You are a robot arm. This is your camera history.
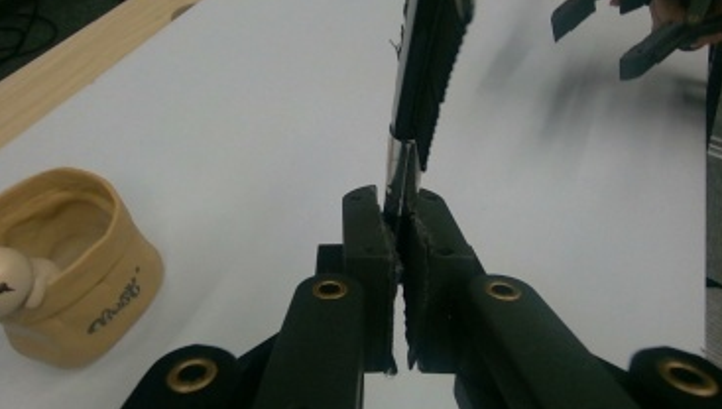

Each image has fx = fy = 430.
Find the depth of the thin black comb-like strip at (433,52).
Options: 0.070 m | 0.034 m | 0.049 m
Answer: 0.070 m
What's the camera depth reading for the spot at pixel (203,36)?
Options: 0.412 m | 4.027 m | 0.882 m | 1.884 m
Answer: 0.412 m
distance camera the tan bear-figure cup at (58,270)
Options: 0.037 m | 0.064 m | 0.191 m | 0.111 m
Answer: 0.191 m
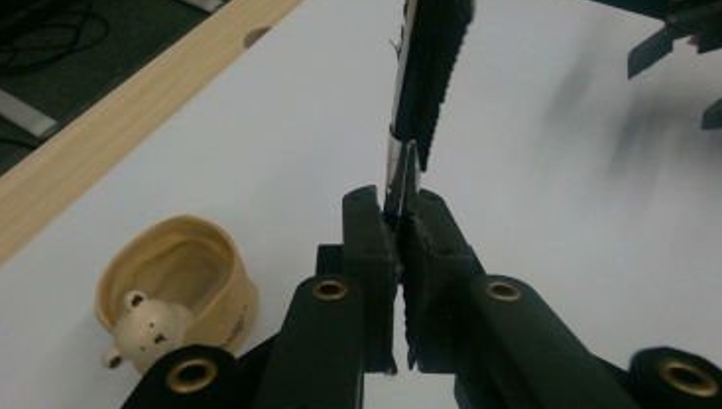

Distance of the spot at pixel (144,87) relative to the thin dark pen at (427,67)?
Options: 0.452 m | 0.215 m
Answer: 0.452 m
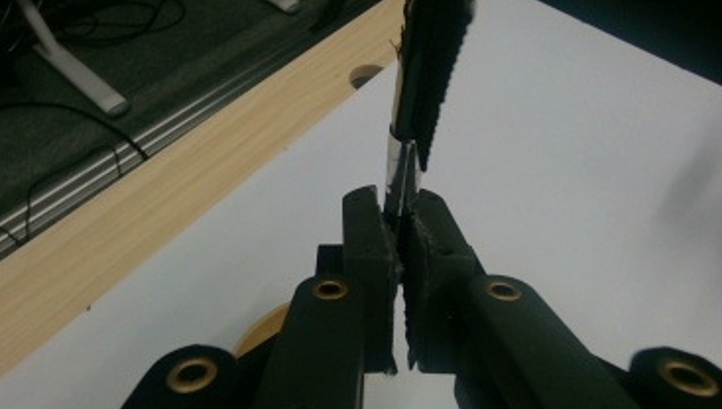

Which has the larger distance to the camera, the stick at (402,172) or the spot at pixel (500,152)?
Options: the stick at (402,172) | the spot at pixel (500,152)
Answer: the spot at pixel (500,152)
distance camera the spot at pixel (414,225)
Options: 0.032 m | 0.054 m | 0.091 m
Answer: 0.091 m
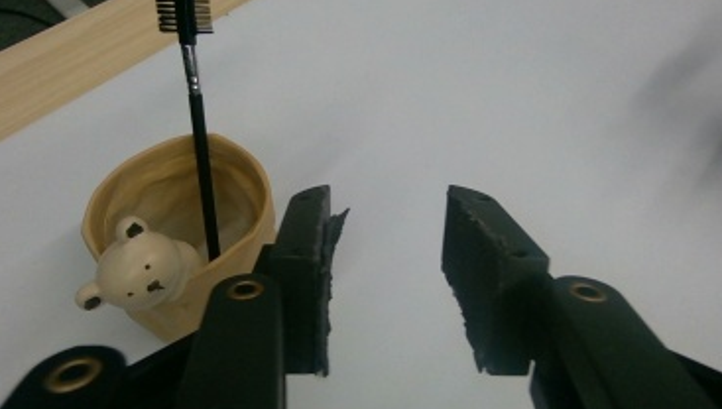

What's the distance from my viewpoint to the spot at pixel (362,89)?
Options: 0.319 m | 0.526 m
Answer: 0.319 m
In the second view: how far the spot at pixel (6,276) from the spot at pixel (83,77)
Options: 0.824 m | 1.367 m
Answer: 1.367 m
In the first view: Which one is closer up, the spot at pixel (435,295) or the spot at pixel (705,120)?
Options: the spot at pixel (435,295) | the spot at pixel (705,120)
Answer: the spot at pixel (435,295)
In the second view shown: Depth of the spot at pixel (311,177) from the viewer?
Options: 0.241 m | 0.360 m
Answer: 0.360 m
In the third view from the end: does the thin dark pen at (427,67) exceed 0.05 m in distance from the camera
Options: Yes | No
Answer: Yes
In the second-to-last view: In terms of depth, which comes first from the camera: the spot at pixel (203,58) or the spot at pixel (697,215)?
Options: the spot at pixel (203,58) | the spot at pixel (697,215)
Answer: the spot at pixel (697,215)
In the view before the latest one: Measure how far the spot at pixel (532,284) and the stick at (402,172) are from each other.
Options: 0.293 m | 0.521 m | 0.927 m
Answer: 0.293 m
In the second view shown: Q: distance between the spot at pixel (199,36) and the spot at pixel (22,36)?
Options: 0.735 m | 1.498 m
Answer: 1.498 m
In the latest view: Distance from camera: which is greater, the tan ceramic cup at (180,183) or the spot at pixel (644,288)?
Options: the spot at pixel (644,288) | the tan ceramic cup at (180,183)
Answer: the spot at pixel (644,288)
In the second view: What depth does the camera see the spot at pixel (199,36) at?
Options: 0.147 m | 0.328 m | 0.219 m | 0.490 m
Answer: 0.490 m
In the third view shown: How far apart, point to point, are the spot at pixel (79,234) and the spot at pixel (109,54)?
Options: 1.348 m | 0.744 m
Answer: 1.348 m
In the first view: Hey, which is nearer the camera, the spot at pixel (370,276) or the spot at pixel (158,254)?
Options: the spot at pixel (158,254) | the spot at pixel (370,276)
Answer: the spot at pixel (370,276)
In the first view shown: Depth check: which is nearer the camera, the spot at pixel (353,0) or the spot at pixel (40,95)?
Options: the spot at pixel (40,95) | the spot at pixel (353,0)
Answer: the spot at pixel (40,95)
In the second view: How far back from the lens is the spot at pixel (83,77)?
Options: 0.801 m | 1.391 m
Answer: 1.391 m
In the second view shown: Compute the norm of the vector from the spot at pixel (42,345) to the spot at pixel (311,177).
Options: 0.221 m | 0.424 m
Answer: 0.221 m
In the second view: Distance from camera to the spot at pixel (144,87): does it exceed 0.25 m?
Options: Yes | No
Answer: Yes
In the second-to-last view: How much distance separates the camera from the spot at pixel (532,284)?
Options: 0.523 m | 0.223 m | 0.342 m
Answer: 0.342 m
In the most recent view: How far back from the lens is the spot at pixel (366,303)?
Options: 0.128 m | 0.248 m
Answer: 0.248 m
